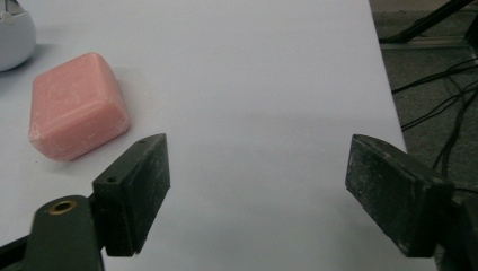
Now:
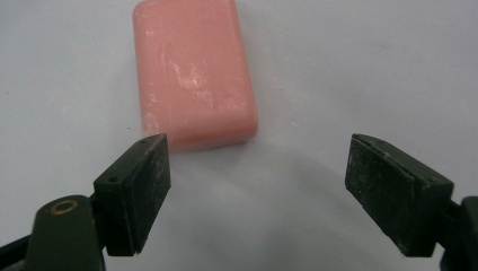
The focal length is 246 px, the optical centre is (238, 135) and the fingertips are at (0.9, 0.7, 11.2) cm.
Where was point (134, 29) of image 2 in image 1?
[32, 88]
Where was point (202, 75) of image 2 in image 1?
[72, 91]
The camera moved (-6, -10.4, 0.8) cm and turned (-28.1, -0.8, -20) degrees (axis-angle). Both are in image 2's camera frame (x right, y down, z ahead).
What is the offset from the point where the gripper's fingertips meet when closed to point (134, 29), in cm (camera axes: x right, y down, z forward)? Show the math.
Same point in image 1: (32, 88)
Lens distortion: small
With the camera's turn undone = (32, 88) rotated by (28.1, 0.8, 20) degrees = (28, -164)
Parallax in y = -164 − 29 = -193 px
Pixels from centre = -164 − 135 = -299 px
Depth = (focal length × move down − pixels from centre × move ahead) / parallax = (246 × (-10.4) − (-299) × 0.8) / (-193) = (-2558.4 − (-239.2)) / (-193) = -2319.2 / (-193) = 12.0 cm
Right of the camera = (x − centre x) × depth / focal length = (134 − 238) × 12.0 / 246 = -5.1 cm
Down from the camera = (y − centre y) × depth / focal length = (29 − 135) × 12.0 / 246 = -5.2 cm
From the fingertips = (right, down, depth) − fingertips = (-5.1, -5.2, 12.0) − (0.9, 0.7, 11.2) = (-6.0, -5.9, 0.8) cm
Between the fingers? no
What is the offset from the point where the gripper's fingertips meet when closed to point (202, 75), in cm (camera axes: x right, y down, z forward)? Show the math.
Same point in image 1: (72, 91)
Lens distortion: small
With the camera's turn undone = (72, 91) rotated by (28.1, 0.8, 20) degrees = (81, -136)
Parallax in y = -136 − 75 = -211 px
Pixels from centre = -136 − 135 = -271 px
Depth = (focal length × move down − pixels from centre × move ahead) / parallax = (246 × (-10.4) − (-271) × 0.8) / (-211) = (-2558.4 − (-216.8)) / (-211) = -2341.6 / (-211) = 11.1 cm
Right of the camera = (x − centre x) × depth / focal length = (202 − 238) × 11.1 / 246 = -1.6 cm
Down from the camera = (y − centre y) × depth / focal length = (75 − 135) × 11.1 / 246 = -2.7 cm
From the fingertips = (right, down, depth) − fingertips = (-1.6, -2.7, 11.1) − (0.9, 0.7, 11.2) = (-2.5, -3.4, -0.1) cm
Between the fingers? no
